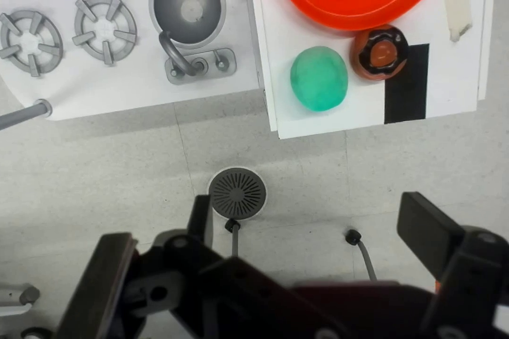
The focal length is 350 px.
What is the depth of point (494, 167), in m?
1.31
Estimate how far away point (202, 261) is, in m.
0.10
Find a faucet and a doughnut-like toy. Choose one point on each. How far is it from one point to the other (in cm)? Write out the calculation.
Faucet: at (176, 54), depth ≈ 60.7 cm
Doughnut-like toy: at (380, 52), depth ≈ 37.4 cm
Difference in the image plane ≈ 27.7 cm
Depth difference = 60.7 − 37.4 = 23.3 cm
Distance = √(difference in the image plane² + depth difference²) = √(27.7² + 23.3²) = 36.2 cm
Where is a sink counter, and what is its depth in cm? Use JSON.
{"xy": [109, 89], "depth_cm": 78.5}
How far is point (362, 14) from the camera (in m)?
0.38
